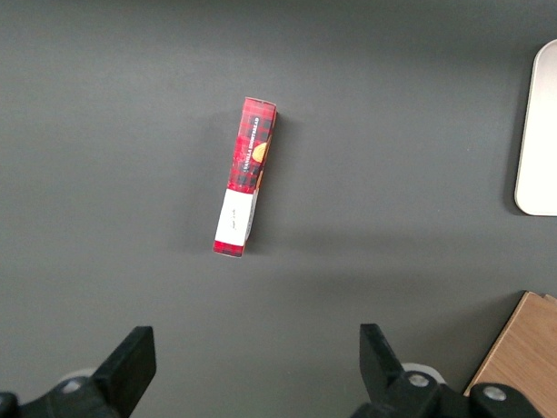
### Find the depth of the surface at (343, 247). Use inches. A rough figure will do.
22 inches

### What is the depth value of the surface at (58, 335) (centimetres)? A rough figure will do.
59 centimetres

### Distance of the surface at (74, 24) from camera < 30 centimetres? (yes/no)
no

